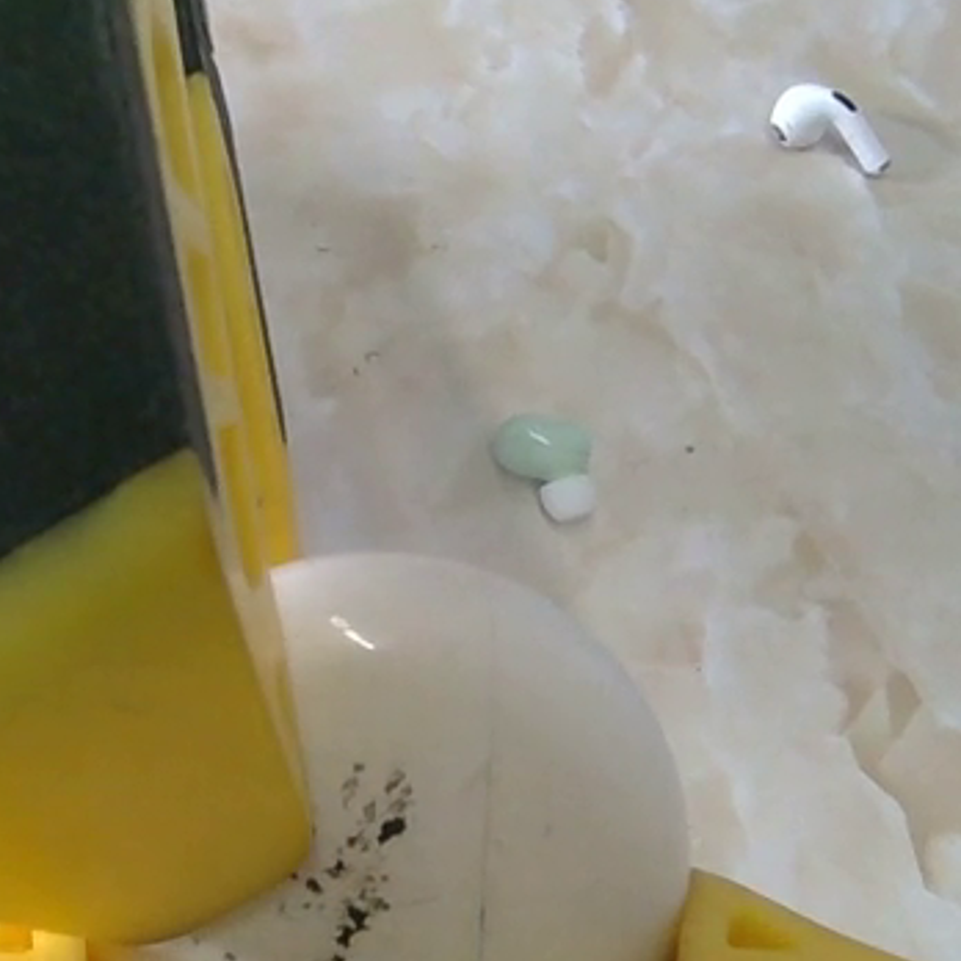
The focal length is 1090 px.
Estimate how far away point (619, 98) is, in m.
0.301
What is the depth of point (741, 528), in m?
0.252
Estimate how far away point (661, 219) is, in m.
0.285
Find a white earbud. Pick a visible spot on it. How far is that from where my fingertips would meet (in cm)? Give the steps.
Where the fingertips would meet: pixel (361, 952), depth ≈ 9.3 cm
White earbud: pixel (810, 109), depth ≈ 28.7 cm
Ahead = object depth - fingertip depth = 28.7 - 9.3 = 19.4 cm
Right of the fingertips ≈ 12.1 cm
Down from the fingertips ≈ -15.0 cm
Distance = √(ahead² + right² + down²) = √(19.4² + 12.1² + (-15.0)²) = 27.3 cm
